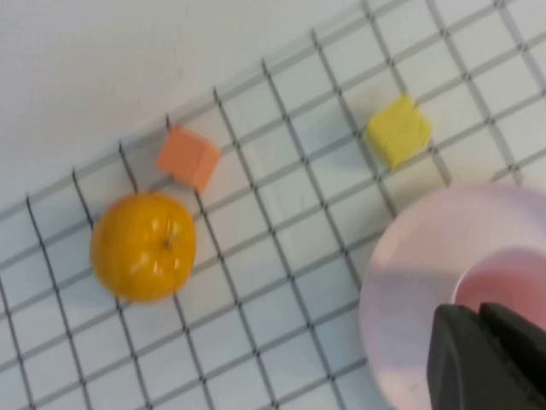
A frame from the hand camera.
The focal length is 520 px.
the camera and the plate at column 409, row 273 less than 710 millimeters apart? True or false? True.
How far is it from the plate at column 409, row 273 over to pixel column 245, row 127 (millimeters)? 193 millimeters.
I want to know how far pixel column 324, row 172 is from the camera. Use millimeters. 456 millimeters.
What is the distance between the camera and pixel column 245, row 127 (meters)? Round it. 0.47 meters.
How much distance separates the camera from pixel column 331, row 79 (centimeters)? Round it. 47 centimeters.
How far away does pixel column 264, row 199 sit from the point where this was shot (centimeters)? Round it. 46 centimeters.
